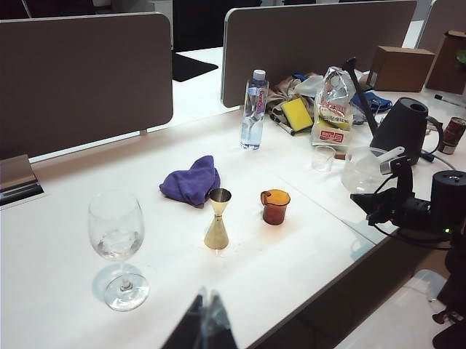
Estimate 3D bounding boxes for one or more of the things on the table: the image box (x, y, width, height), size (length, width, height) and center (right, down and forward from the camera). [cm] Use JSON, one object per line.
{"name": "clear wine glass", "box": [88, 190, 61, 121], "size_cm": [7.3, 6.7, 20.1], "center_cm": [-17.8, 12.8, 53.0]}
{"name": "gold metal jigger", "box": [204, 188, 28, 61], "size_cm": [4.7, 4.2, 12.2], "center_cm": [-2.9, 9.4, 66.3]}

